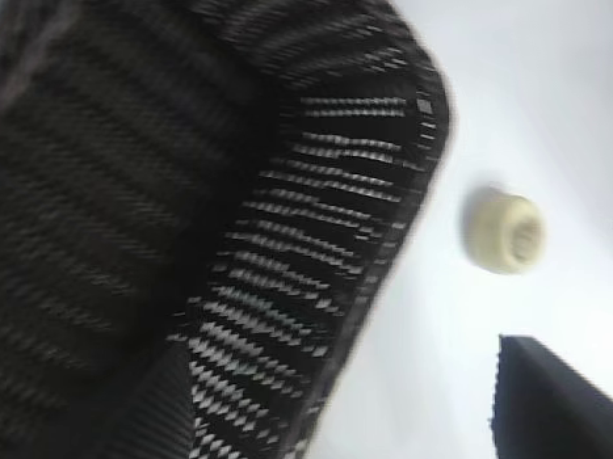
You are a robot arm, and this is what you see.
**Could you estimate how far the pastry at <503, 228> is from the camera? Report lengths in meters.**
I'd say 0.514 meters.

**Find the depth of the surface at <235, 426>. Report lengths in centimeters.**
Somewhere near 32.1 centimeters.

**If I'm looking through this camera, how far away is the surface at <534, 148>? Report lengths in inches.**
The surface at <534, 148> sits about 22.4 inches away.

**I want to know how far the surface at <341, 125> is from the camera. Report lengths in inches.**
Close to 15.1 inches.

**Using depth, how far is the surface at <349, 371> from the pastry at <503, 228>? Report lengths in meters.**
Close to 0.162 meters.

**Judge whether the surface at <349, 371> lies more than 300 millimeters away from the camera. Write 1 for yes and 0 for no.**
1

